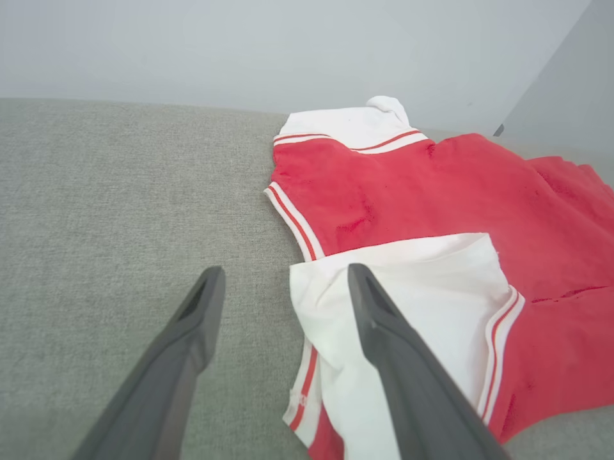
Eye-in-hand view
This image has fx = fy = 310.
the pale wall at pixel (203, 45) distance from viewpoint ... 0.449 metres.
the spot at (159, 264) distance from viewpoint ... 0.187 metres.
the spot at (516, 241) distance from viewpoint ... 0.260 metres.
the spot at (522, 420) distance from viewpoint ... 0.160 metres.
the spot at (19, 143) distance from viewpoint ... 0.236 metres.
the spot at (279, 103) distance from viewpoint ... 0.540 metres.
